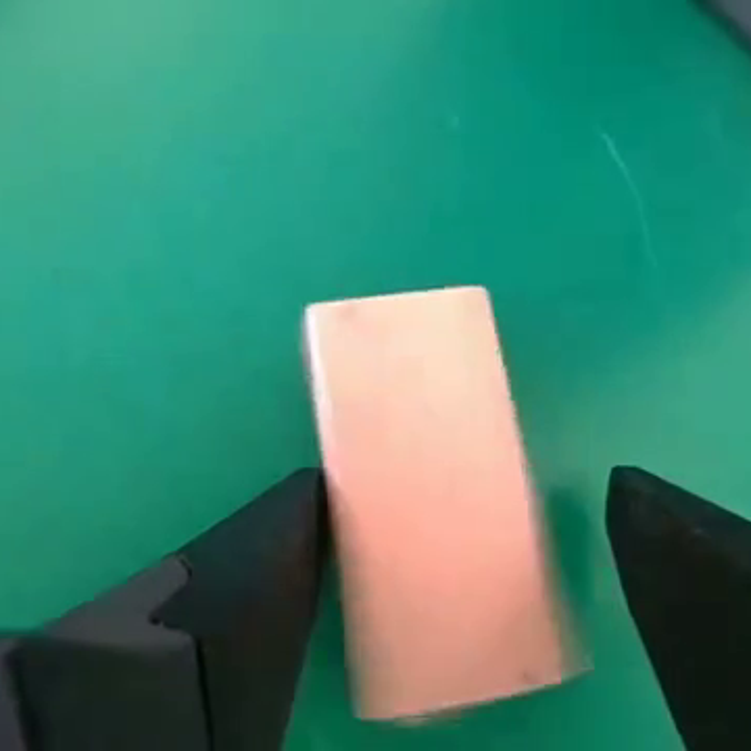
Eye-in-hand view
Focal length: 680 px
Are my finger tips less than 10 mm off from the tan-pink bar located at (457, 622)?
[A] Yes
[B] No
B
